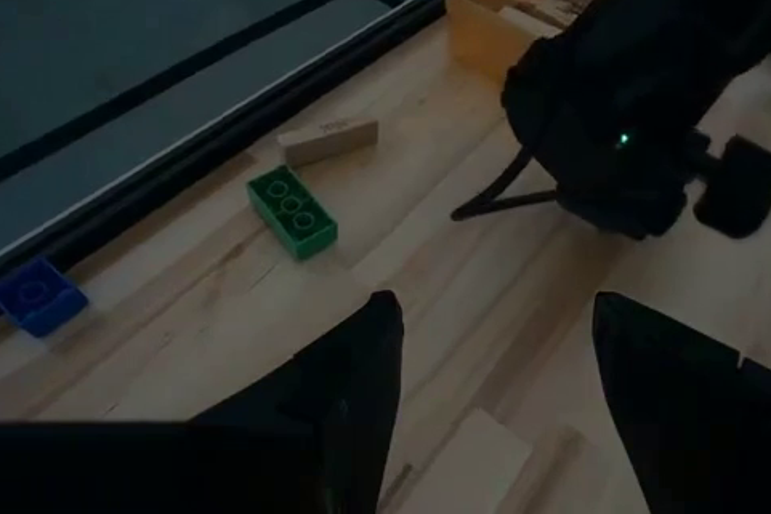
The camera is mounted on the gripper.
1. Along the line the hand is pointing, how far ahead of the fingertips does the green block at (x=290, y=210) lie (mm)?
241 mm
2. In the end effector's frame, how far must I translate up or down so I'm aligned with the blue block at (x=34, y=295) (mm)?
down 79 mm
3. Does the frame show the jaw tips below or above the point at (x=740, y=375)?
above
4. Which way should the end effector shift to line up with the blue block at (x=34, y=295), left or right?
left
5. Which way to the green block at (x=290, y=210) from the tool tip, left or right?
left
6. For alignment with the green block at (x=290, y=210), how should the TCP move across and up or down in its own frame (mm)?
left 125 mm, down 53 mm
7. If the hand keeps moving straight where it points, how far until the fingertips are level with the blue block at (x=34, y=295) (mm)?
165 mm
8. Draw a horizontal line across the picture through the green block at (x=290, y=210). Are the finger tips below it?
yes
